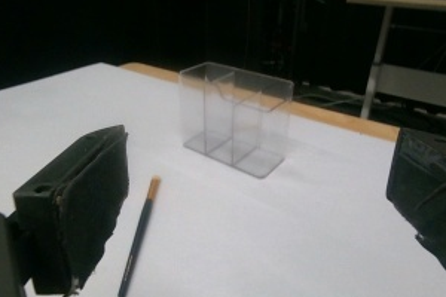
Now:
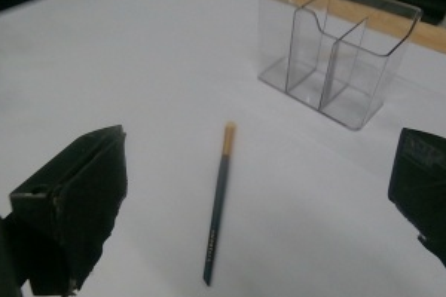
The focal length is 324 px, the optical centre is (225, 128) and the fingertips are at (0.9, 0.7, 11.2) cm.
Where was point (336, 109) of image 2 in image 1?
[246, 164]
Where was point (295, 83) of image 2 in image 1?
[213, 148]
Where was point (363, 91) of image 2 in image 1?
[269, 151]
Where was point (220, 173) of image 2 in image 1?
[142, 214]
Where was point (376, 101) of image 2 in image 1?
[278, 157]
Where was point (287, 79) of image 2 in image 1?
[205, 144]
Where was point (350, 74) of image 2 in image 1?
[257, 140]
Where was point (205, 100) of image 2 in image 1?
[136, 161]
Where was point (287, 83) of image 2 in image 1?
[206, 147]
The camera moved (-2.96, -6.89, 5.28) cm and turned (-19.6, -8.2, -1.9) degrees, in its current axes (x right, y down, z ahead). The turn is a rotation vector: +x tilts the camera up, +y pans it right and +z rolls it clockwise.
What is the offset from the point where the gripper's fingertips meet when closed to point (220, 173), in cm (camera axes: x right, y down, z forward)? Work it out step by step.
In image 1: (142, 214)
Lens distortion: small
Corrected for the turn = (142, 214) rotated by (19.6, 8.2, 1.9) degrees = (191, 98)
Disparity in y = 98 - 173 = -75 px
Pixels from centre = 98 - 128 = -30 px
Depth = (focal length * move down - pixels from centre * move ahead) / disparity = (324 * (-6.89) - (-30) * 5.28) / (-75) = (-2232.36 - (-158.4)) / (-75) = -2073.96 / (-75) = 27.7 cm
Right of the camera = (x - centre x) * depth / focal length = (220 - 225) * 27.7 / 324 = -0.4 cm
Down from the camera = (y - centre y) * depth / focal length = (173 - 128) * 27.7 / 324 = 3.8 cm
Offset = (right, down, depth) - fingertips = (-0.4, 3.8, 27.7) - (0.9, 0.7, 11.2) = (-1.3, 3.1, 16.5) cm
Would the fingertips close on that exact spot? no
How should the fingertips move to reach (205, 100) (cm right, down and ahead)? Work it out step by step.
In image 1: (136, 161)
Lens distortion: small
Corrected for the turn = (136, 161) rotated by (19.6, 8.2, 1.9) degrees = (184, 47)
Disparity in y = 47 - 100 = -53 px
Pixels from centre = 47 - 128 = -81 px
Depth = (focal length * move down - pixels from centre * move ahead) / disparity = (324 * (-6.89) - (-81) * 5.28) / (-53) = (-2232.36 - (-427.68)) / (-53) = -1804.68 / (-53) = 34.1 cm
Right of the camera = (x - centre x) * depth / focal length = (205 - 225) * 34.1 / 324 = -2.1 cm
Down from the camera = (y - centre y) * depth / focal length = (100 - 128) * 34.1 / 324 = -2.9 cm
Offset = (right, down, depth) - fingertips = (-2.1, -2.9, 34.1) - (0.9, 0.7, 11.2) = (-3.0, -3.6, 22.9) cm
Would the fingertips close on that exact spot? no
